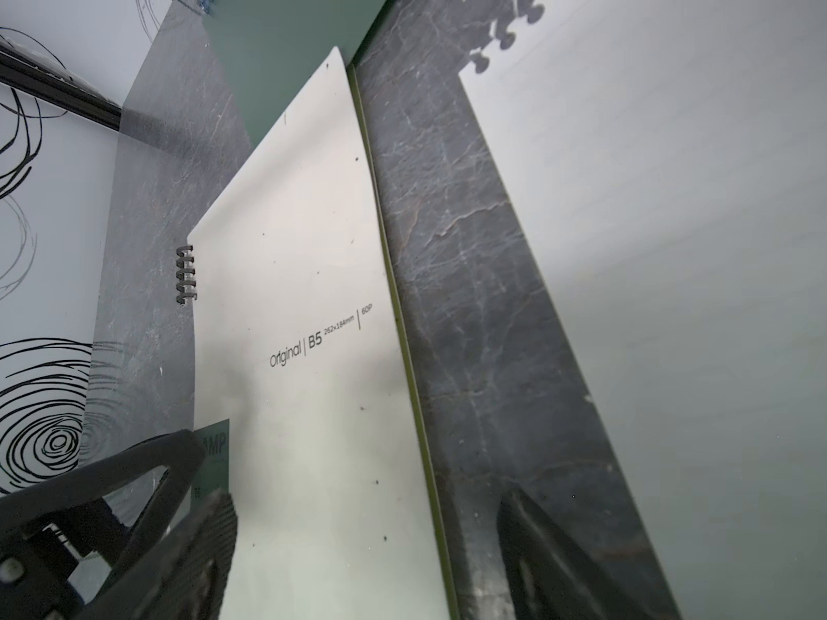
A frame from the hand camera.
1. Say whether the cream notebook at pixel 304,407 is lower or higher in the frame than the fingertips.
higher
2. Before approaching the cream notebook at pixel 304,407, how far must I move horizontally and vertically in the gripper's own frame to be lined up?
left: 3.0 cm, down: 2.1 cm
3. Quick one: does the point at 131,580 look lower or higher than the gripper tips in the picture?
lower
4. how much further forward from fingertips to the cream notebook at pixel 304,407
approx. 6.1 cm
